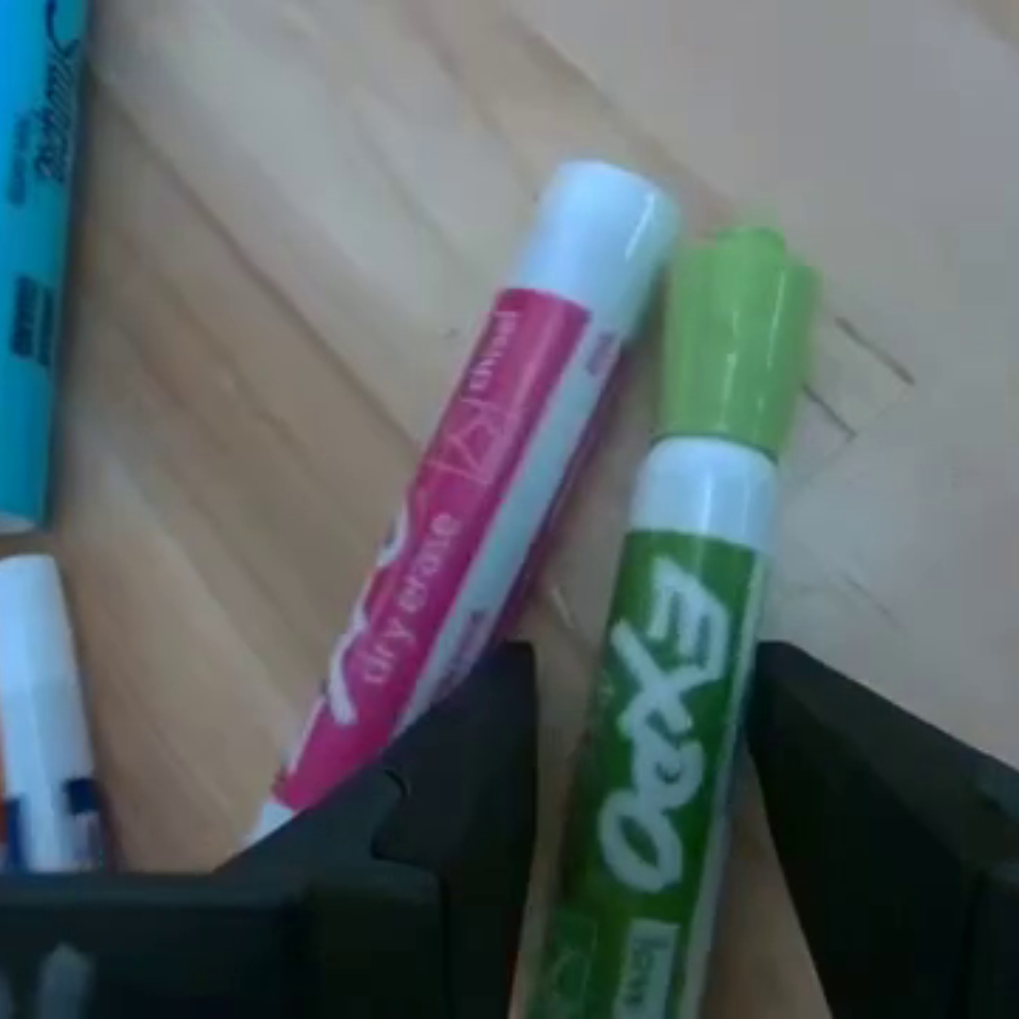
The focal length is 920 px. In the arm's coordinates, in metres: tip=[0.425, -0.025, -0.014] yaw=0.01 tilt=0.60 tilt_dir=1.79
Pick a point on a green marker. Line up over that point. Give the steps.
Green marker: at (624, 960)
Where the gripper would land: (643, 670)
Gap right in the image ≈ -0.001 m
Gap up in the image ≈ -0.030 m
Image right, in the arm's axes = (cos(yaw), sin(yaw)) = (cos(0.01), sin(0.01)) = (1.000, 0.010)
Image up, in the arm's axes = (-sin(yaw), cos(yaw)) = (-0.010, 1.000)
Move = gap right × image right + gap up × image up = -0.001 × (1.000, 0.010) + (-0.030) × (-0.010, 1.000) = (-0.001, -0.030) m
New position = tip + move = (0.425, -0.025) + (-0.001, -0.030) = (0.424, -0.055) m
Length of the move = √((-0.001)² + (-0.030)²) = 0.030 m
Lined up already (within 0.02 m)? 0.030 ≥ 0.02, so no
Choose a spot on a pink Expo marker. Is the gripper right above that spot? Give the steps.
Pink Expo marker: at (454, 561)
Where the gripper would land: (643, 670)
Gap right in the image ≈ -0.020 m
Gap up in the image ≈ 0.011 m
Image right, in the arm's axes = (cos(yaw), sin(yaw)) = (cos(0.01), sin(0.01)) = (1.000, 0.010)
Image up, in the arm's axes = (-sin(yaw), cos(yaw)) = (-0.010, 1.000)
Move = gap right × image right + gap up × image up = -0.020 × (1.000, 0.010) + 0.011 × (-0.010, 1.000) = (-0.020, 0.011) m
New position = tip + move = (0.425, -0.025) + (-0.020, 0.011) = (0.405, -0.014) m
Length of the move = √((-0.020)² + 0.011²) = 0.023 m
Lined up (within 0.02 m)? 0.023 ≥ 0.02, so no
